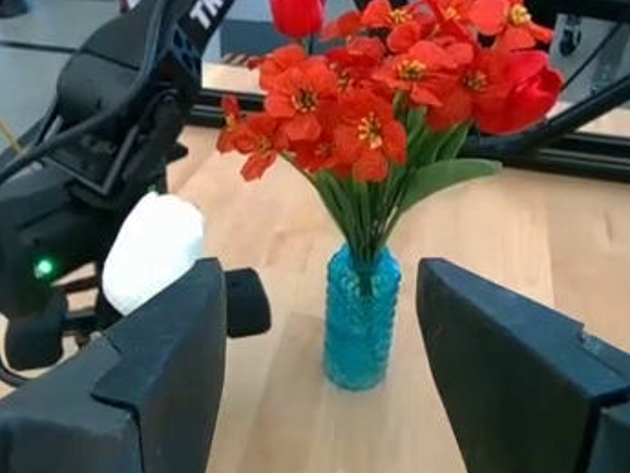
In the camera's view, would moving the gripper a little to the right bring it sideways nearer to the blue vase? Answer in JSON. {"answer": "yes"}
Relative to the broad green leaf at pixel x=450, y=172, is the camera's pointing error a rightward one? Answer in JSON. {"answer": "no"}
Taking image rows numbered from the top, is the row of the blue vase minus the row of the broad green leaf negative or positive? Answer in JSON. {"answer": "positive"}
